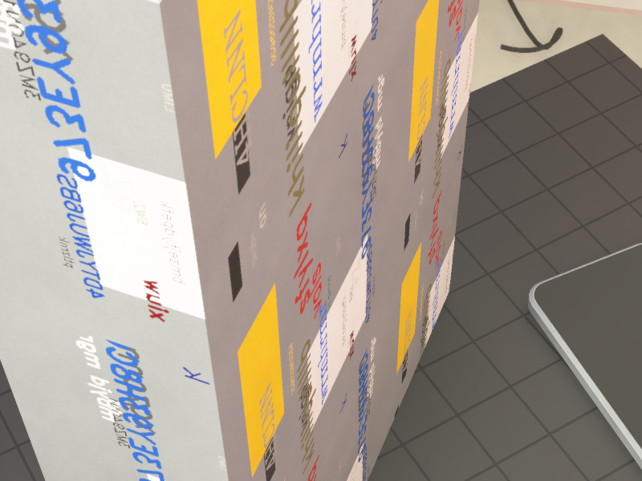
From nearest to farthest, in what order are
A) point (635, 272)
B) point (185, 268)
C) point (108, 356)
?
point (185, 268) → point (108, 356) → point (635, 272)

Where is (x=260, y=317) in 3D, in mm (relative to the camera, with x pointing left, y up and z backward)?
(14, -18, -296)

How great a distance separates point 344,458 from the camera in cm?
44.5

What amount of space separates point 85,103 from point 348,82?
102 mm

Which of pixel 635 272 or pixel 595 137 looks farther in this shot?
pixel 595 137

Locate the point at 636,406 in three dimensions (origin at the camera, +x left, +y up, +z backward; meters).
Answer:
(-0.128, -0.068, -0.515)

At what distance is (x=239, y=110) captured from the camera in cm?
24.3

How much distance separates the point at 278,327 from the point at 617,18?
1539 millimetres

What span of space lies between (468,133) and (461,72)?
18.5 cm

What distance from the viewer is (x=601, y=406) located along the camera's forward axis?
51.9 centimetres

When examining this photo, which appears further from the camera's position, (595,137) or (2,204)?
(595,137)

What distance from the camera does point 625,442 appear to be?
0.51 m

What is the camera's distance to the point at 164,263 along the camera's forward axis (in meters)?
0.25

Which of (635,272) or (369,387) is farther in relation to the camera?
(635,272)

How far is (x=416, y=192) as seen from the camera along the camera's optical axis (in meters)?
0.43

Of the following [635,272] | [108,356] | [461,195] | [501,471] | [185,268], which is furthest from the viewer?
[461,195]

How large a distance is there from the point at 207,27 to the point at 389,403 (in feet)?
1.00

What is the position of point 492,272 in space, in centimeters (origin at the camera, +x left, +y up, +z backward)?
(-7.7, -1.5, -57.1)

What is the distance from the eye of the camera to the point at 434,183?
1.494 ft

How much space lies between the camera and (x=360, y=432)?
459 mm

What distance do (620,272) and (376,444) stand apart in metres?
0.14

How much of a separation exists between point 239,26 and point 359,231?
0.14m

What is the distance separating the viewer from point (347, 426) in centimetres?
43.4
